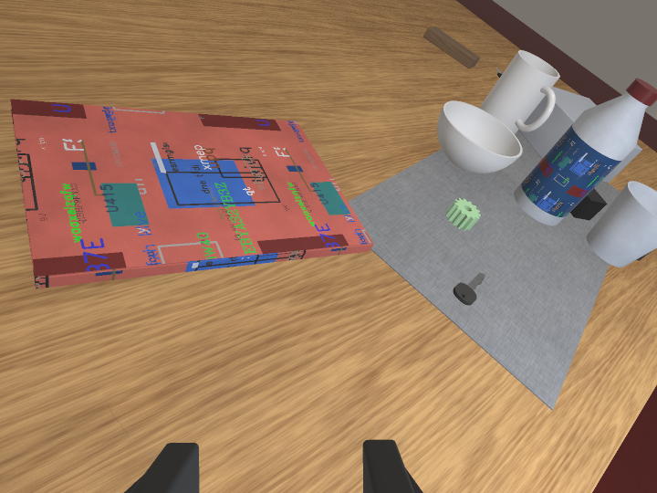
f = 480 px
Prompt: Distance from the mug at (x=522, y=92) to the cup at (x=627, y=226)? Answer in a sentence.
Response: From the cup at (x=627, y=226) to the mug at (x=522, y=92) it is 24.9 centimetres.

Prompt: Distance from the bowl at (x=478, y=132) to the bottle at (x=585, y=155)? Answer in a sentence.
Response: From the bottle at (x=585, y=155) to the bowl at (x=478, y=132) it is 14.5 centimetres.

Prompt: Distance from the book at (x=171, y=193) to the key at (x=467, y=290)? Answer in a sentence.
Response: From the key at (x=467, y=290) to the book at (x=171, y=193) it is 26.2 centimetres.

